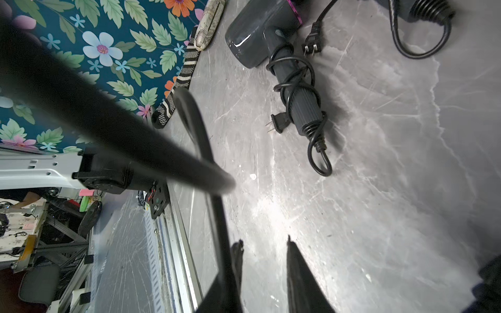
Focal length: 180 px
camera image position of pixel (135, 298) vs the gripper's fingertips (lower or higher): lower
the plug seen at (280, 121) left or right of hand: right
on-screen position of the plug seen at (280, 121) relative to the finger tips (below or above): above
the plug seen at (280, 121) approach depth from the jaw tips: 7 inches
